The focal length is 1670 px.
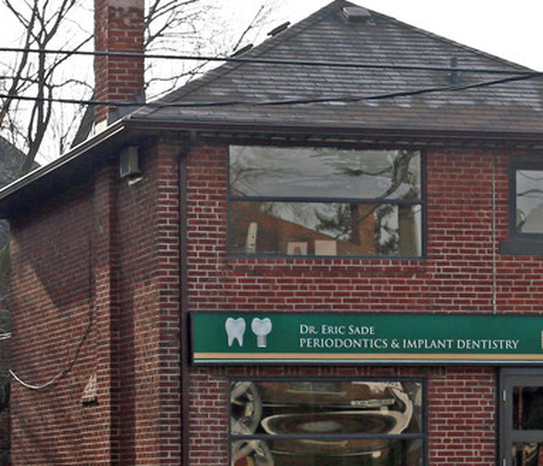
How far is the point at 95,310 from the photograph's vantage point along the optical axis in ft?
75.7

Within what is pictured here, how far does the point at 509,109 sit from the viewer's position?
21927mm

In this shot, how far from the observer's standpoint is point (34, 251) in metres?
26.2

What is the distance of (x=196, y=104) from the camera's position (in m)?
20.8

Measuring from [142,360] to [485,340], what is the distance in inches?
173

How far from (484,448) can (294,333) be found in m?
2.88

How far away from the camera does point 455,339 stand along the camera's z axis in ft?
69.0

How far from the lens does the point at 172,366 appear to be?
67.7 ft

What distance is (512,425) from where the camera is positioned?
69.7ft

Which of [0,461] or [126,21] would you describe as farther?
[0,461]

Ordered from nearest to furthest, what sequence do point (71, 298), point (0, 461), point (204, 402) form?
point (204, 402) < point (71, 298) < point (0, 461)

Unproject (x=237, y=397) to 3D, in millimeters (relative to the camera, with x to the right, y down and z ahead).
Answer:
(-422, 2036, 20666)

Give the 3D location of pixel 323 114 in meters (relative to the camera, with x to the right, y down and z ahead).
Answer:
(0.66, -1.49, 21.04)

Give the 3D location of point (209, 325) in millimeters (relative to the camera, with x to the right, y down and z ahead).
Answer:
(-764, 1129, 20500)

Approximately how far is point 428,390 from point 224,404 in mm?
2602

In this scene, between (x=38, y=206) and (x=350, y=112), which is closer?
(x=350, y=112)

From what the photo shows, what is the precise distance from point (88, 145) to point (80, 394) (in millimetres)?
3910

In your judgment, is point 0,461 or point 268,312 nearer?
point 268,312

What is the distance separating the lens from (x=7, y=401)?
3115cm

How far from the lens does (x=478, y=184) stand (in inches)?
849

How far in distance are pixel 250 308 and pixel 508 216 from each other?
366cm

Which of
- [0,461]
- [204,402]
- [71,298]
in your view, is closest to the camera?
[204,402]

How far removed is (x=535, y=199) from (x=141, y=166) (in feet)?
17.0
